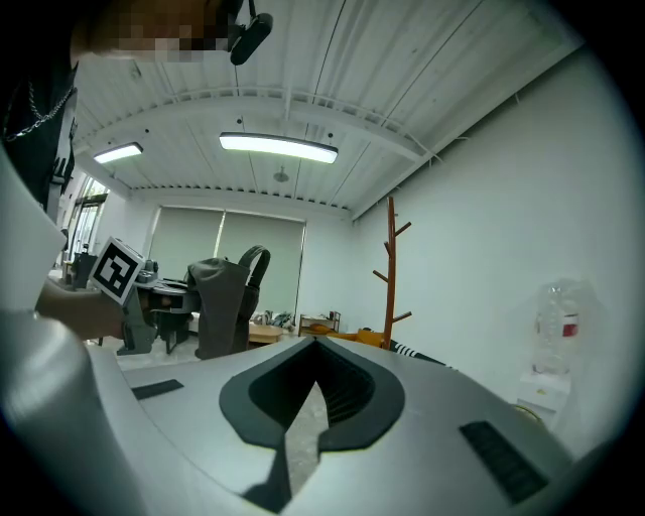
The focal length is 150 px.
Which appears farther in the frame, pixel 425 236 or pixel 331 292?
pixel 331 292

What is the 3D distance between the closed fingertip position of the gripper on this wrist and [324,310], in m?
2.82

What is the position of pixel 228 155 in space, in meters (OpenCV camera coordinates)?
(-1.295, -1.457, 1.683)

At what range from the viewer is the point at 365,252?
267.1cm

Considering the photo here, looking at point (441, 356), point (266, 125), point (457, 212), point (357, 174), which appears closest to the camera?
point (441, 356)

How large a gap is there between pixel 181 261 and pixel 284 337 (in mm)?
2455

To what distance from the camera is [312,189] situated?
254.0 centimetres

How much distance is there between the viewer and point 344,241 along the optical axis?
3099 mm

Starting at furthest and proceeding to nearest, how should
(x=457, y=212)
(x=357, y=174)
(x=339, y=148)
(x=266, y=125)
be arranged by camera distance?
(x=357, y=174) > (x=339, y=148) > (x=266, y=125) > (x=457, y=212)

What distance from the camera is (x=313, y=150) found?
1277 millimetres

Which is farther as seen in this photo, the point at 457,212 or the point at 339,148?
the point at 339,148

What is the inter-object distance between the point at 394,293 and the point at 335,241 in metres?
2.50

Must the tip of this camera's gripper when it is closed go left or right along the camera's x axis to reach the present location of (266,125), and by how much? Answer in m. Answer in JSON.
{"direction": "left", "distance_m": 0.585}

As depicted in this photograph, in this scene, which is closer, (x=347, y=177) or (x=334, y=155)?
(x=334, y=155)

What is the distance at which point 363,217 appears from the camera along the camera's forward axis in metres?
2.92

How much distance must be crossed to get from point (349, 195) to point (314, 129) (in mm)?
1379

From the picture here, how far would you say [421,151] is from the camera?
1293 millimetres

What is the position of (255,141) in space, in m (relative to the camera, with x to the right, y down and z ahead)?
(-0.611, -1.102, 1.141)

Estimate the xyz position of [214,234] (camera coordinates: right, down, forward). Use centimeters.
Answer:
(-209.1, -50.7, 260.0)

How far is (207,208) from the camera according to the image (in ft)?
8.22

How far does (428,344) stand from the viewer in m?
1.19

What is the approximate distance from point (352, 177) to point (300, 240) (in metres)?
1.52

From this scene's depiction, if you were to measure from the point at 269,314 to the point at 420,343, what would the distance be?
7.773ft

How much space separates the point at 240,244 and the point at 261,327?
1577 mm

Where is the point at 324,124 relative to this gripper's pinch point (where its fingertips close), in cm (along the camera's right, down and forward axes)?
(3.1, -131.1, 103.1)

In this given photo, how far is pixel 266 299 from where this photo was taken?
8.894ft

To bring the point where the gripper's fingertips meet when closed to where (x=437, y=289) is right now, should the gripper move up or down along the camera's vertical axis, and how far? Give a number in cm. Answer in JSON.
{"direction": "down", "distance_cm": 22.8}
